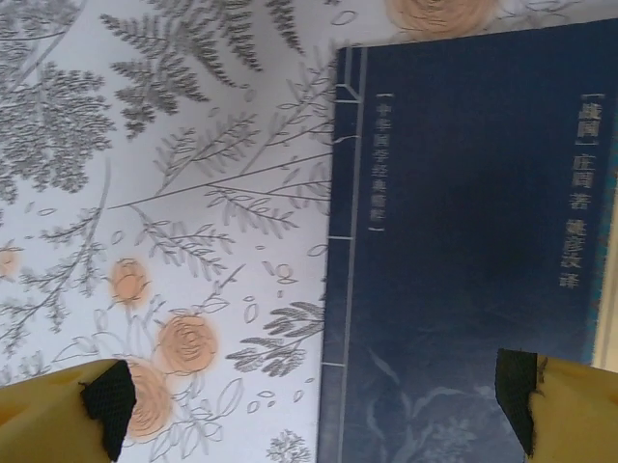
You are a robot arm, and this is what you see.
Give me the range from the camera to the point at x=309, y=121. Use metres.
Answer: 0.149
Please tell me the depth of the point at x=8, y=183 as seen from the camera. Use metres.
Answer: 0.178
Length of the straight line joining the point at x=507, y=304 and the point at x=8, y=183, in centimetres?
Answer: 22.1
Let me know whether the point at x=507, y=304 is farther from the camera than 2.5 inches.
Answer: yes
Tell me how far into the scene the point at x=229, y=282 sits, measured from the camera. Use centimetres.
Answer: 16.1
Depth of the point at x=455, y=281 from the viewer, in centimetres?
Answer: 12.6
